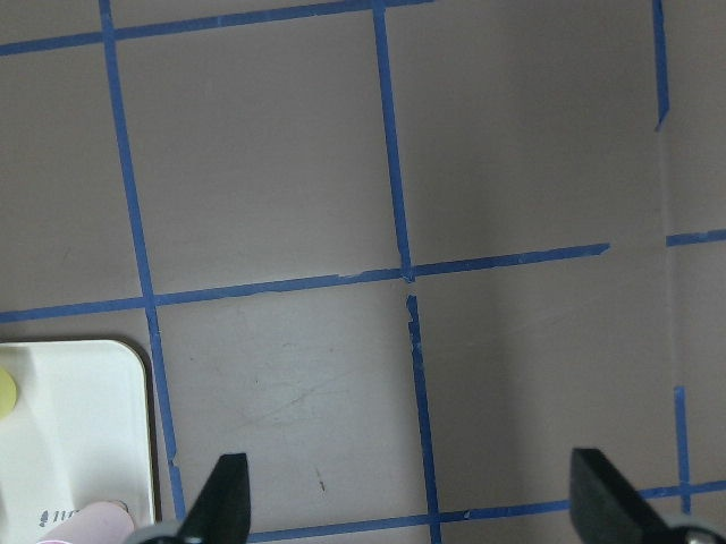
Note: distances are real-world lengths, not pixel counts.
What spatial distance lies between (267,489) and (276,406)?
0.082 meters

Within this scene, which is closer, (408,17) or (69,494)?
(408,17)

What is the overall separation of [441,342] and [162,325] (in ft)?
0.853

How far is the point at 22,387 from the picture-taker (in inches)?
19.40

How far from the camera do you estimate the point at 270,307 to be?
0.488 meters

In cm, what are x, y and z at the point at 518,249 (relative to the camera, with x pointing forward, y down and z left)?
(48.2, -2.2, -14.0)

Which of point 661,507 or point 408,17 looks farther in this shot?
point 661,507

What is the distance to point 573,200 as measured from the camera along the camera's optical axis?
478mm

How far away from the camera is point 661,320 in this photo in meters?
0.487

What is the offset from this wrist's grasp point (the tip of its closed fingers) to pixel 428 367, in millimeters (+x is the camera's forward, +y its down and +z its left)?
(332, 30, -46)

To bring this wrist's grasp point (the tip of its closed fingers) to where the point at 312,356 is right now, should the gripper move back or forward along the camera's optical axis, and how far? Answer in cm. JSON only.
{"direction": "forward", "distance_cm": 33.1}

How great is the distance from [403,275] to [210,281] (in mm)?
178

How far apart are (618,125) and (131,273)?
1.521ft

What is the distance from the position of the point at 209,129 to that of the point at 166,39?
87mm

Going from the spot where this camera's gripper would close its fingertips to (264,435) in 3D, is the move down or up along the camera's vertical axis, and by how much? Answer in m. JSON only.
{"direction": "down", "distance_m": 0.096}

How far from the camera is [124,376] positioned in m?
0.490

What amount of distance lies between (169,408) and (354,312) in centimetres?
19.7

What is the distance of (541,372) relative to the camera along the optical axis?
1.614ft

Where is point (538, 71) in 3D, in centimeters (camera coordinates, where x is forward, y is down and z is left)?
(46.8, -18.0, -15.3)

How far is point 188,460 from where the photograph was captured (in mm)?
501

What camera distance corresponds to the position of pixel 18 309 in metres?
0.488

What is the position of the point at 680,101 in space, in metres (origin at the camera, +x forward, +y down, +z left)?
(0.470, -0.155, -0.281)

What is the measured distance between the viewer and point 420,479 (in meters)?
0.502

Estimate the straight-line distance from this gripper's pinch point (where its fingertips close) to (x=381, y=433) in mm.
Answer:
350

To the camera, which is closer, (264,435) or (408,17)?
(408,17)
